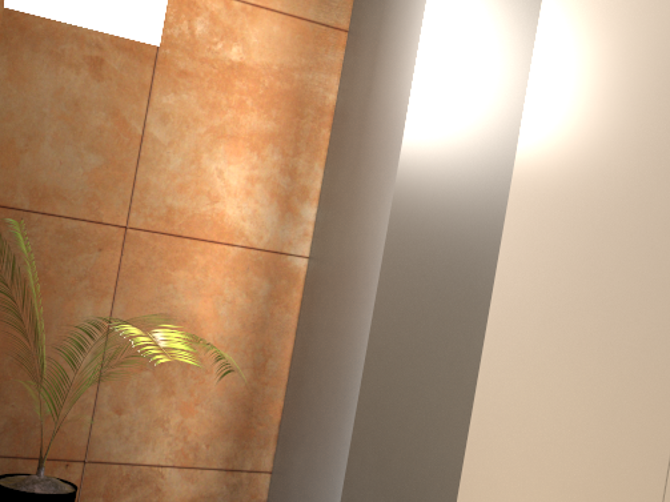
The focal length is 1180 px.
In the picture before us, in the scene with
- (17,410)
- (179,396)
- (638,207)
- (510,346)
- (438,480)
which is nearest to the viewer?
(638,207)

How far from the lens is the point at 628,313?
117 inches

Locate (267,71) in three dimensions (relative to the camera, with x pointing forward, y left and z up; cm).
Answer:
(483, 28, 73)

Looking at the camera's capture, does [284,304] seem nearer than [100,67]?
No

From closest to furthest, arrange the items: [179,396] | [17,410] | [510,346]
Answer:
[510,346] < [17,410] < [179,396]

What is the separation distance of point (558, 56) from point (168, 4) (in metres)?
1.83

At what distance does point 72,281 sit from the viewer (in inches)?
178

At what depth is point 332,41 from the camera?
195 inches

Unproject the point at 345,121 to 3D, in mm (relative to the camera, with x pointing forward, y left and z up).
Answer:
(4881, -45, 535)

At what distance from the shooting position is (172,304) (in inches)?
186

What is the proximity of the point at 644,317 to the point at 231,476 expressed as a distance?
2.43 m

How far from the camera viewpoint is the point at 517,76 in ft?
12.5

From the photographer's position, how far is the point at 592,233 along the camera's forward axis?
3138 mm

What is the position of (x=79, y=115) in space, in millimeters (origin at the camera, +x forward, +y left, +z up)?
(4471, 961, 511)

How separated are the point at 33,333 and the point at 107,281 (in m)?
0.34

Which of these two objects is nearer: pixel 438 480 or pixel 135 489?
pixel 438 480

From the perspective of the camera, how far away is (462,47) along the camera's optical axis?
13.2 feet

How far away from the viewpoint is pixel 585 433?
3046 millimetres

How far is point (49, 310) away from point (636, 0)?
97.7 inches

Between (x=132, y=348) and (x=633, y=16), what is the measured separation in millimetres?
2420

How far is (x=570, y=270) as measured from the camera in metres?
3.19

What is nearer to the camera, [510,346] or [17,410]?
[510,346]

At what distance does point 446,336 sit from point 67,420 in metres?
1.57
